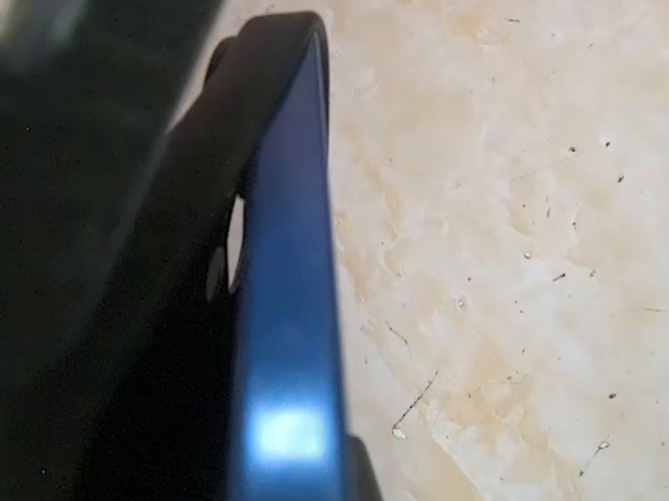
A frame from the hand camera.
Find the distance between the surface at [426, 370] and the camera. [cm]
35.3 cm
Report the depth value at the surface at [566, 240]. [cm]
33.3 cm
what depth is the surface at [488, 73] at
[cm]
37.2 cm
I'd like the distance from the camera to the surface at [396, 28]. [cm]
40.9 cm
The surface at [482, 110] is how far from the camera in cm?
36.9 cm
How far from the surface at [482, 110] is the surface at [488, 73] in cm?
2.1 cm
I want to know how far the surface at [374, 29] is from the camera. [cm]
41.8 cm
